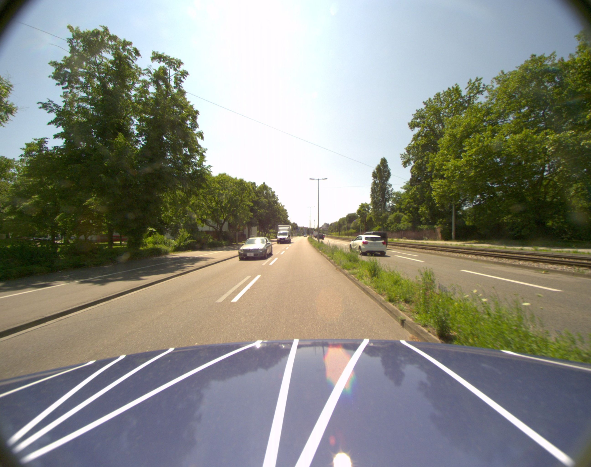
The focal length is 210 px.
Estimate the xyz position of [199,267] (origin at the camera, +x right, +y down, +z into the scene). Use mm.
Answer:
(-4914, 1602, 10466)

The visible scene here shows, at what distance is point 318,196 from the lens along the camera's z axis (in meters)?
26.9

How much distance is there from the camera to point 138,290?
6.25 metres

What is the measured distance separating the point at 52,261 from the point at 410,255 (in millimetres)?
19890

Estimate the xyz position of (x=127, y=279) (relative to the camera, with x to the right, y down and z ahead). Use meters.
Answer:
(-6.35, 1.63, 7.81)

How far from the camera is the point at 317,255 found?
15790mm

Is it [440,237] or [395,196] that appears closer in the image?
[440,237]

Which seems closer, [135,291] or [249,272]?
[135,291]

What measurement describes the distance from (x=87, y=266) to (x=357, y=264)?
12224 millimetres

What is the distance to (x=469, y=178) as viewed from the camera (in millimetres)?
23064

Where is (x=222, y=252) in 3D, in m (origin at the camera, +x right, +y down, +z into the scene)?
(-6.71, 1.52, 18.70)

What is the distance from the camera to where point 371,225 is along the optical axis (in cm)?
7186

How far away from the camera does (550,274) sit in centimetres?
835

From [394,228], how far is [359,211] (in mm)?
27709

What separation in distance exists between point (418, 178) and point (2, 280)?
5685 centimetres

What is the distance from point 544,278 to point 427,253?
28.4ft

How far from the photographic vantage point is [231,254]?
17.3 metres

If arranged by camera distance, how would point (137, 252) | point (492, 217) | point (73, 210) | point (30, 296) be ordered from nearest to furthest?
point (30, 296) → point (137, 252) → point (73, 210) → point (492, 217)

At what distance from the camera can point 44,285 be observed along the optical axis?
6.84 metres

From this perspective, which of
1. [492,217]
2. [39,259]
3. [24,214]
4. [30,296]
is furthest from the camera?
[24,214]

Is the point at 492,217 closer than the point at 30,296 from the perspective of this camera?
No

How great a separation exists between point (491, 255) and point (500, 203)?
12.4 meters

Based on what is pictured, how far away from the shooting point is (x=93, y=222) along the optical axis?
24108mm
